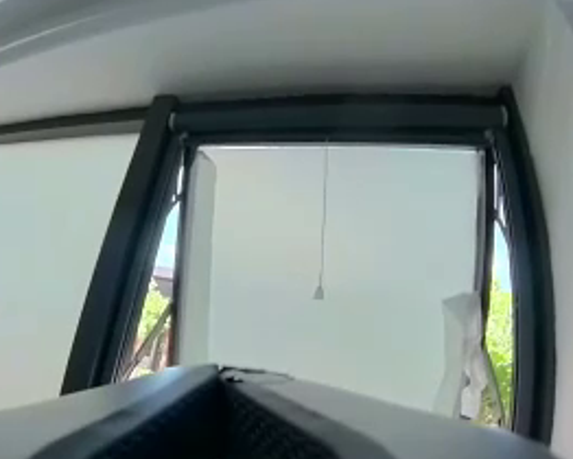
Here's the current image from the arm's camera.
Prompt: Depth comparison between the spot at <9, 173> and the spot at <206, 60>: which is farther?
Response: The spot at <9, 173>.

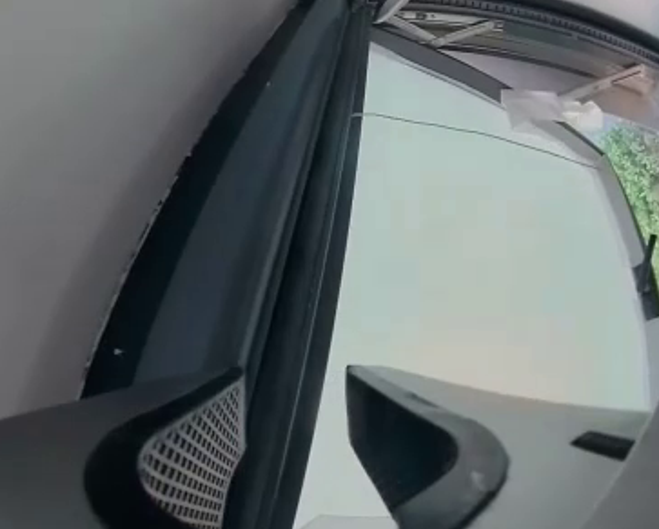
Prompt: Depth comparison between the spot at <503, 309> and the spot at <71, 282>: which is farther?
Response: The spot at <503, 309>.

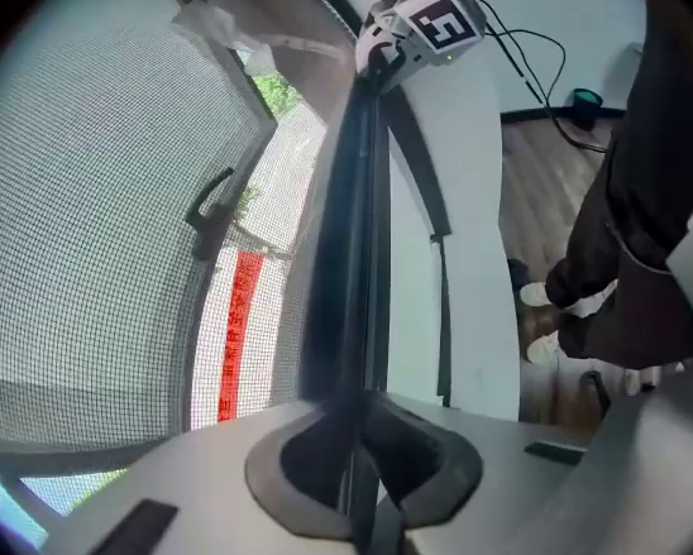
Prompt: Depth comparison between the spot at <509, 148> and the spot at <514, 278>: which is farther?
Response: The spot at <509, 148>.

